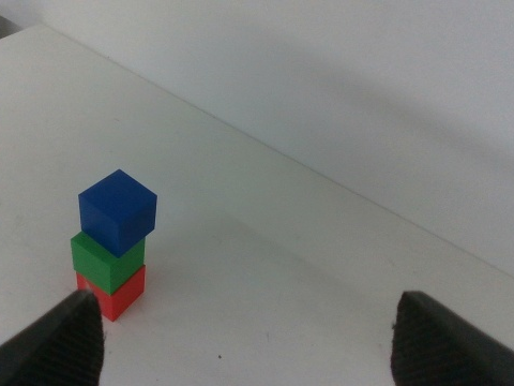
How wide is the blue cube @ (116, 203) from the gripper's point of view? ~0.069 m
